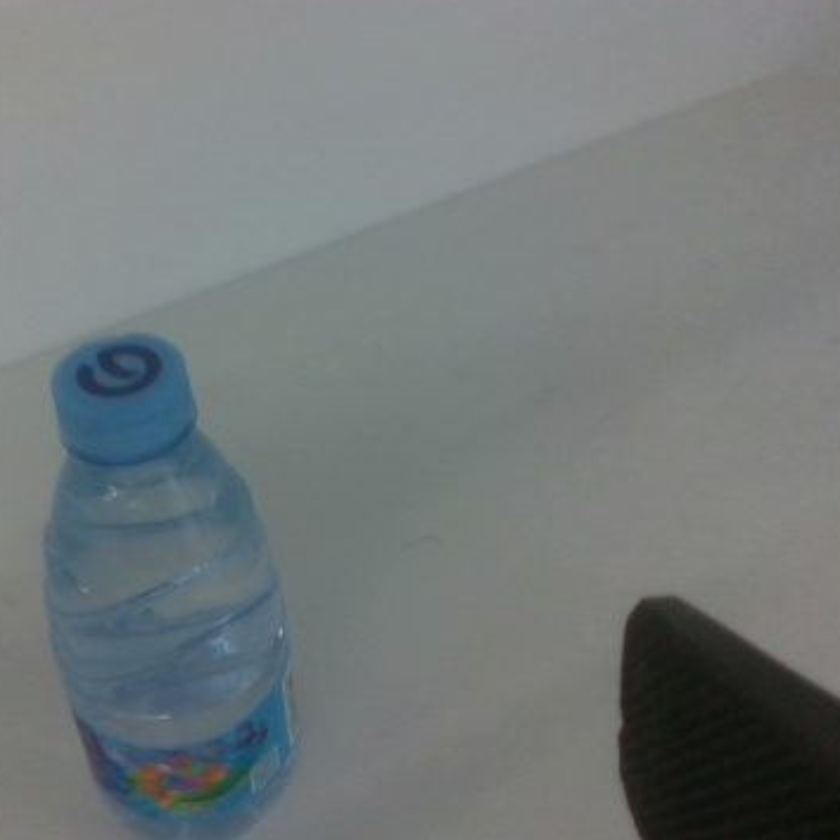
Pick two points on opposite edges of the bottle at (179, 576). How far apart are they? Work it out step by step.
Real size ≈ 5.9 cm
Edges: (46, 599), (273, 561)
Size in the image = sqrt((273 - 46)^2 + (599 - 561)^2) = 230 px
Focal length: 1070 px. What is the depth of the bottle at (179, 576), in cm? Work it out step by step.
Distance from the camera = focal length * real size / size in the image = 1070 * 5.9 / 230 = 27.4 cm
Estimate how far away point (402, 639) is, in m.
0.385
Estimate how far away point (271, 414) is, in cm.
49.8
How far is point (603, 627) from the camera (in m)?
0.380
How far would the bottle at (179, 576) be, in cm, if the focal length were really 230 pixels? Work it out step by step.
Distance from the camera = focal length * real size / size in the image = 230 * 5.9 / 230 = 5.9 cm
